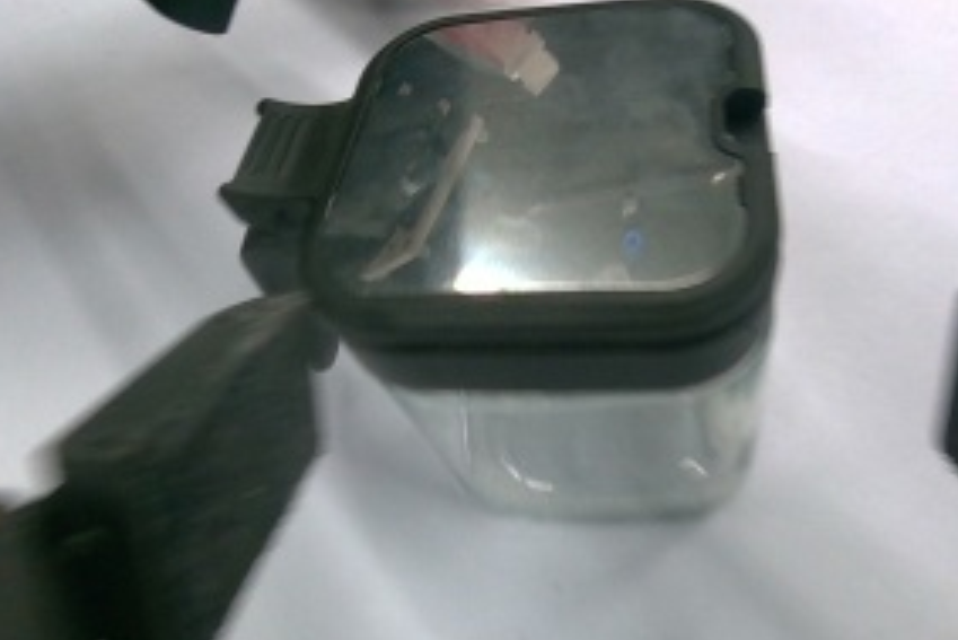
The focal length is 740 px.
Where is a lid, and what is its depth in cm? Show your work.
Position in the image: (550, 218)
Opposite edges: (323, 217), (771, 167)
Size in pixels = sqrt((771 - 323)**2 + (217 - 167)**2) = 451 px
True size ~ 7.2 cm
Distance = focal length * true size / size in pixels = 740 * 7.2 / 451 = 11.8 cm
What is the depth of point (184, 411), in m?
0.065
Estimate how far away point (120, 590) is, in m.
0.059
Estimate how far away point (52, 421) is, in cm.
21.1
